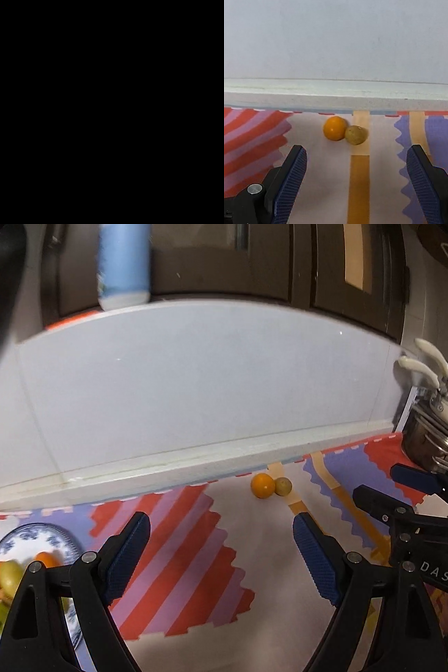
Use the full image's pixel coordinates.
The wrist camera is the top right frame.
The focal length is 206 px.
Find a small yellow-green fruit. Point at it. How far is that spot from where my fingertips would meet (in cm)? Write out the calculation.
Where the fingertips would meet: pixel (358, 150), depth ≈ 12.9 cm
Small yellow-green fruit: pixel (355, 135), depth ≈ 27.8 cm
Forward = object depth - fingertip depth = 27.8 - 12.9 = 14.9 cm
Right of the fingertips ≈ -0.2 cm
Down from the fingertips ≈ 2.1 cm
Distance = √(forward² + right² + down²) = √(14.9² + (-0.2)² + 2.1²) = 15.0 cm
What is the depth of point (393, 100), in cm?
31.0
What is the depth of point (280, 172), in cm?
8.8
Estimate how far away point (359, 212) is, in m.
0.208
